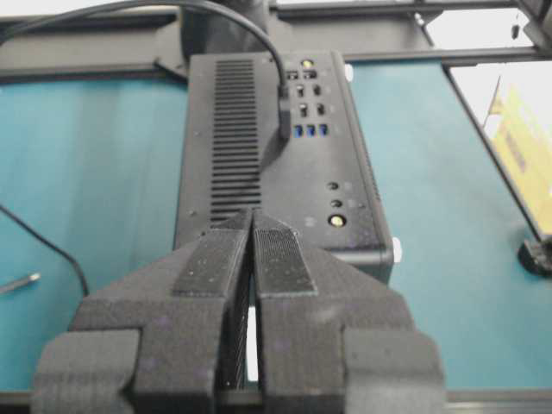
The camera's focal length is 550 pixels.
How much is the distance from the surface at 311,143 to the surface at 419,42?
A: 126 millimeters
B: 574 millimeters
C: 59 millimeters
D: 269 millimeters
B
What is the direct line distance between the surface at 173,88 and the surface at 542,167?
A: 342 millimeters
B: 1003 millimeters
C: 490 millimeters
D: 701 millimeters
C
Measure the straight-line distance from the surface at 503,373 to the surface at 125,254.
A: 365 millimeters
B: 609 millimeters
A
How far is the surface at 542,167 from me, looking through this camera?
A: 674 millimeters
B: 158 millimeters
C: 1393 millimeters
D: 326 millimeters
A
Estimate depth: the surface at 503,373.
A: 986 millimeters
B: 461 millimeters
B
